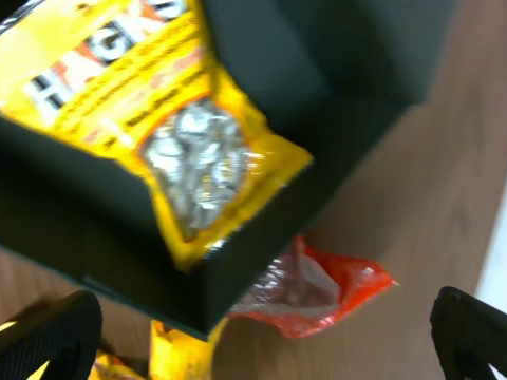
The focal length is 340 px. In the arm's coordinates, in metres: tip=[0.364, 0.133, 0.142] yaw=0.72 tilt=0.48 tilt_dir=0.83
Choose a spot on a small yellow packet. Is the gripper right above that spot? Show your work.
Small yellow packet: pixel (100, 73)
Spot straight below the gripper: (167, 181)
Offset right in the image ~ -0.026 m
Offset up in the image ~ 0.059 m
Image right, in the arm's axes = (cos(yaw), sin(yaw)) = (cos(0.72), sin(0.72)) = (0.752, 0.659)
Image up, in the arm's axes = (-sin(yaw), cos(yaw)) = (-0.659, 0.752)
Move = offset right * image right + offset up * image up = -0.026 * (0.752, 0.659) + 0.059 * (-0.659, 0.752) = (-0.058, 0.027) m
Target = tip + move = (0.364, 0.133) + (-0.058, 0.027) = (0.306, 0.160) m
Distance to move = sqrt((-0.058)**2 + 0.027**2) = 0.064 m
Lined up (within 0.02 m)? 0.064 >= 0.02, so no
